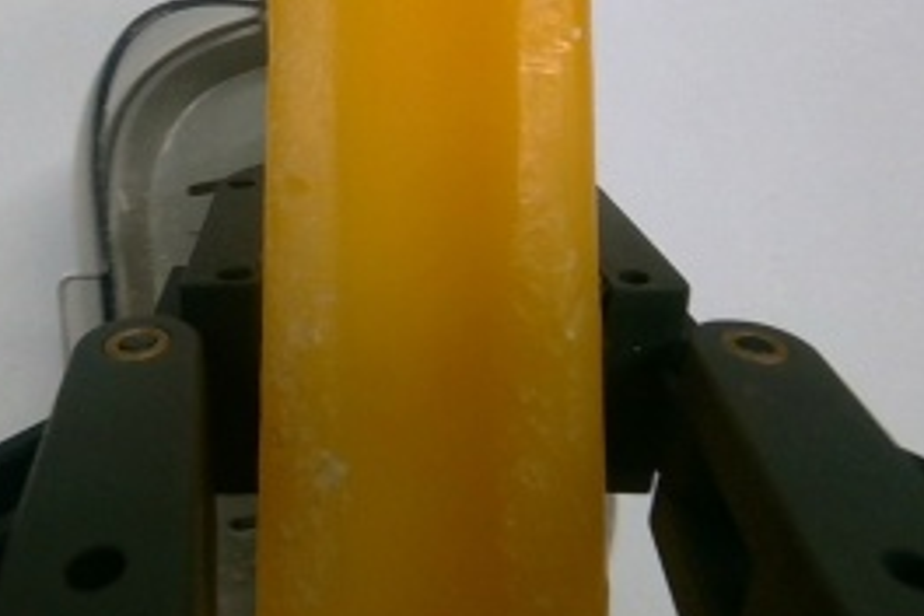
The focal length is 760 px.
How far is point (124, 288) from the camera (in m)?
0.14
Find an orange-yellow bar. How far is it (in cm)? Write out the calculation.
Location: (432, 502)
Endpoints: (267, 245), (596, 245)
Apparent size = 596 - 267 = 329 px
True size ≈ 3.3 cm
Depth = focal length * true size / apparent size = 760 * 3.3 / 329 = 7.6 cm
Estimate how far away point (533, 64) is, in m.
0.07
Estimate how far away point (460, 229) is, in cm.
7.3
